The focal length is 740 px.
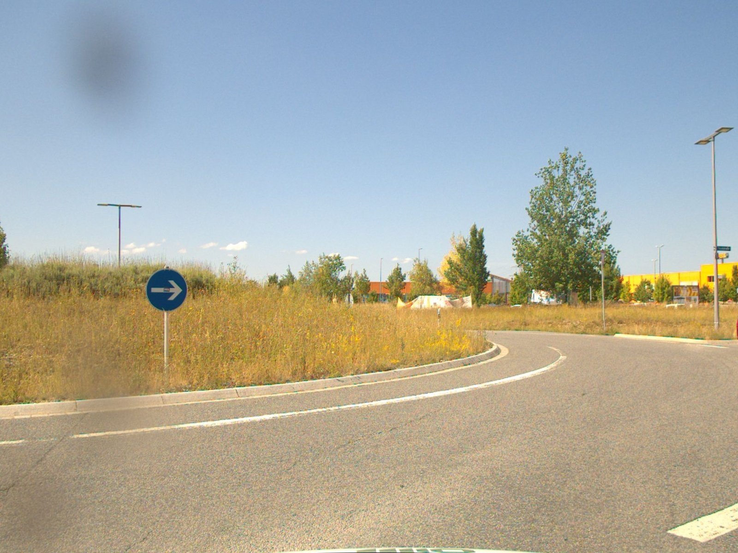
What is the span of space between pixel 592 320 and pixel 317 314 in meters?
24.1

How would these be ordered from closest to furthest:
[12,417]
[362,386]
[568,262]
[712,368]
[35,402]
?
[12,417] → [35,402] → [362,386] → [712,368] → [568,262]

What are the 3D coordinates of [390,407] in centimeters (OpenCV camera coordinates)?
(26, 150, 895)

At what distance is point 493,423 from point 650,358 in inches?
354

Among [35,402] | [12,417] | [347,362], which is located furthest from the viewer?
[347,362]

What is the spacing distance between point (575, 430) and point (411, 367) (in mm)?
5020

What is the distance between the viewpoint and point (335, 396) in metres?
9.79

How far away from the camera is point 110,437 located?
23.8 feet

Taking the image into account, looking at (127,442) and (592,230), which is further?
(592,230)

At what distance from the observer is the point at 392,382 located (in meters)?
11.4

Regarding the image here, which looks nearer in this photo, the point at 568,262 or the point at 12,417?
the point at 12,417

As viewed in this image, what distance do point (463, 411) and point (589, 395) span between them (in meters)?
2.22

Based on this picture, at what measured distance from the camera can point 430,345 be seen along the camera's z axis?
14.7m

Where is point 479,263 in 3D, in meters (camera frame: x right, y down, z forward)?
(8.60, -0.96, 57.60)

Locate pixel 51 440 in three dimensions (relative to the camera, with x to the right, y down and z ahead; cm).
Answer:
(-305, 150, 720)

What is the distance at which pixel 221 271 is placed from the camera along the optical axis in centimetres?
1950

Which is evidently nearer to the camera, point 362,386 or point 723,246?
point 362,386

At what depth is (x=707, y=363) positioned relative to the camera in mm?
14608

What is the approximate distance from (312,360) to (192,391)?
269 cm

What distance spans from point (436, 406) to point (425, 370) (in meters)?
3.44

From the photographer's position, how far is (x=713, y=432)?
7351mm

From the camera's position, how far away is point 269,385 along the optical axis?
10.1m

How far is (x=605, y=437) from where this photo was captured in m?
7.18
